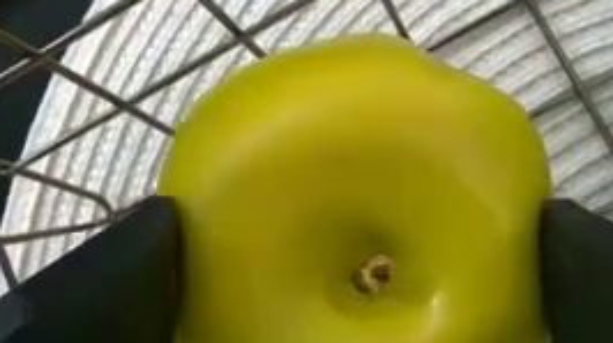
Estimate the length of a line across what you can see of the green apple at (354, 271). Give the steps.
Real span: about 4.8 cm
Opposite edges: (186, 274), (539, 269)
Span in the image = sqrt((539 - 186)^2 + (274 - 269)^2) = 353 px
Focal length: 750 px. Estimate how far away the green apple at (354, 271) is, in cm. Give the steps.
Depth = focal length * real span / span in the image = 750 * 4.8 / 353 = 10.2 cm
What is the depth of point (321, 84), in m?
0.11
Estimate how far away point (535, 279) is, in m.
0.10
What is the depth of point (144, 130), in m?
0.19
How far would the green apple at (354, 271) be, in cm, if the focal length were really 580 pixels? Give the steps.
Depth = focal length * real span / span in the image = 580 * 4.8 / 353 = 7.9 cm
